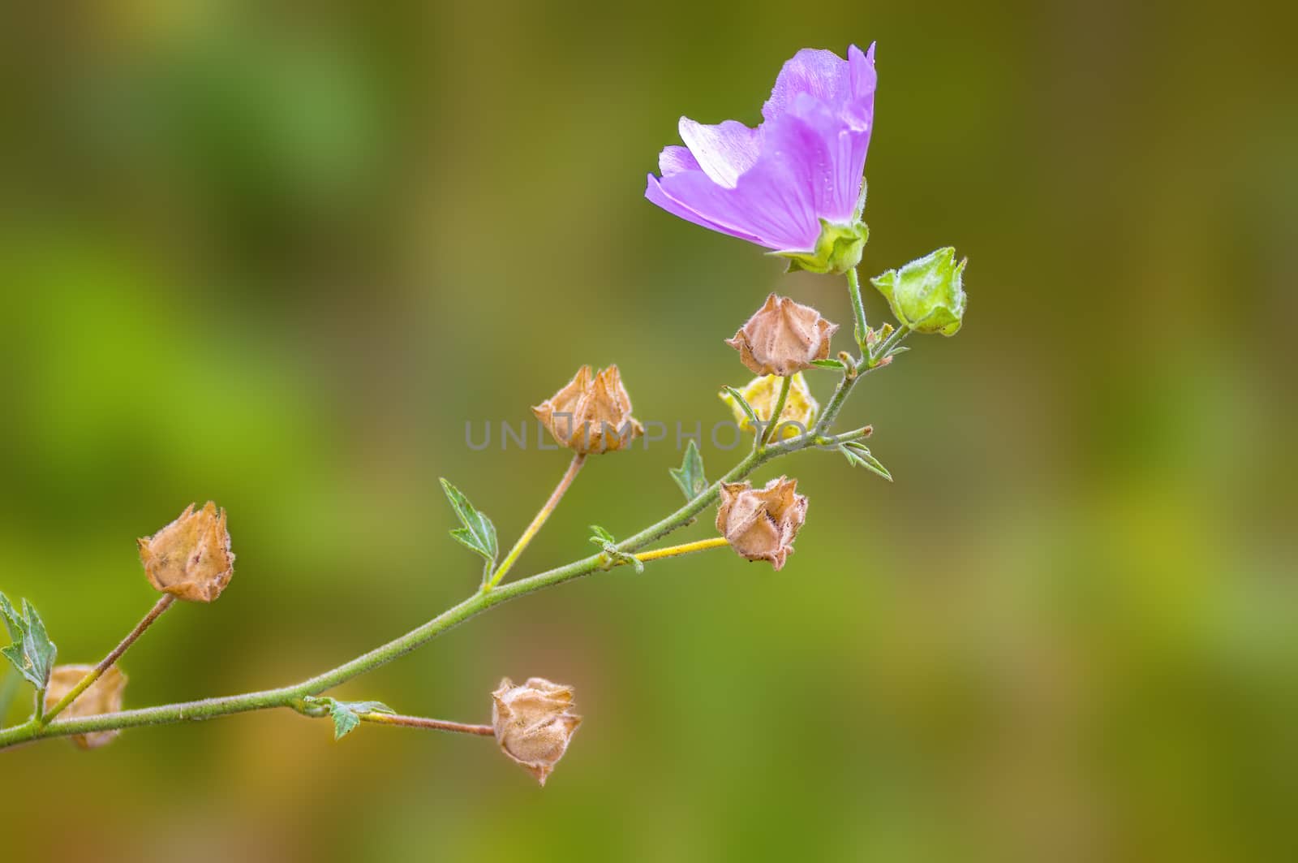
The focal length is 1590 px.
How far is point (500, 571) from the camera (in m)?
0.172
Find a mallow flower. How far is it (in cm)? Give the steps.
Location: (783, 166)
Edge pixels: (702, 225), (874, 97)
Size in the image = √((874 - 702)² + (225 - 97)²) = 214 px
Physical size ≈ 2.2 cm
Distance = focal length × physical size / size in the image = 1590 × 2.2 / 214 = 16.3 cm
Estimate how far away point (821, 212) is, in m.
0.168
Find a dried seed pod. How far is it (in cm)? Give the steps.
Location: (590, 413)
Edge pixels: (532, 408), (642, 426)
Size in the image = √((642 - 532)² + (426 - 408)²) = 111 px
Physical size ≈ 1.3 cm
Distance = focal length × physical size / size in the image = 1590 × 1.3 / 111 = 18.6 cm
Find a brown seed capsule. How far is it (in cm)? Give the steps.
Location: (783, 337)
Edge pixels: (727, 343), (837, 328)
Size in the image = √((837 - 727)² + (343 - 328)²) = 111 px
Physical size ≈ 1.2 cm
Distance = focal length × physical size / size in the image = 1590 × 1.2 / 111 = 17.2 cm
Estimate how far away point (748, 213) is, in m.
0.166
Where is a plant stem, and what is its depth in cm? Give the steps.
Location: (427, 724)
Edge pixels: (361, 716), (495, 732)
Size in the image = √((495 - 361)² + (732 - 716)²) = 135 px
Physical size ≈ 1.4 cm
Distance = focal length × physical size / size in the image = 1590 × 1.4 / 135 = 16.5 cm
